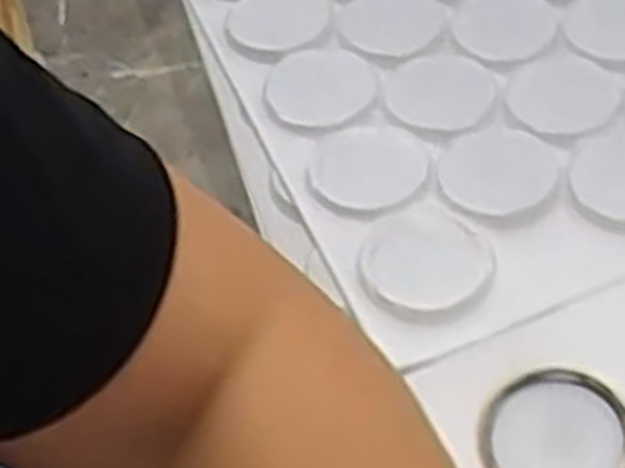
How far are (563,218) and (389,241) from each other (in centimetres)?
7.2

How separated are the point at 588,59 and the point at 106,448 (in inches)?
12.41

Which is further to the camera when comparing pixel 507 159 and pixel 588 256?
pixel 507 159

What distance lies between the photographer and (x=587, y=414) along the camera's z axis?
36.9 centimetres

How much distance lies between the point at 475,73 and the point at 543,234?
10.3cm

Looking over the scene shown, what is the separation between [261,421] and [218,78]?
0.307 metres

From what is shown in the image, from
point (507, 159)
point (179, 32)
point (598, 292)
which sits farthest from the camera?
point (179, 32)

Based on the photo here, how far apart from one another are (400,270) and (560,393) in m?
0.085

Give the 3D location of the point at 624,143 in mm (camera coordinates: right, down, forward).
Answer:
(135, -39, 465)

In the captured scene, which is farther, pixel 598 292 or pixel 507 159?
pixel 507 159

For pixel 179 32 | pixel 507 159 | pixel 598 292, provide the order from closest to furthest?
pixel 598 292
pixel 507 159
pixel 179 32

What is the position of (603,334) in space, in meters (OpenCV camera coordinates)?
(0.105, 0.036, 0.389)

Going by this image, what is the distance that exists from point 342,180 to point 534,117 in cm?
9.2

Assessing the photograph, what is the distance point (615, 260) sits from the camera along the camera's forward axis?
42.0cm

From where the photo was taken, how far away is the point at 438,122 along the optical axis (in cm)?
48.9

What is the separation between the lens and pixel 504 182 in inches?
18.07

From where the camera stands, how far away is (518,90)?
493 mm

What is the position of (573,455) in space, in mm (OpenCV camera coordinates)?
(86, 73, 359)

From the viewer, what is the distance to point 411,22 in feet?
1.753

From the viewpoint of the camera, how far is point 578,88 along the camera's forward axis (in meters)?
0.489

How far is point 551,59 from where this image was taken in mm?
504

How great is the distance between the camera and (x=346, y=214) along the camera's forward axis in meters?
0.456

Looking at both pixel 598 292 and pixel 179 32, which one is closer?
pixel 598 292
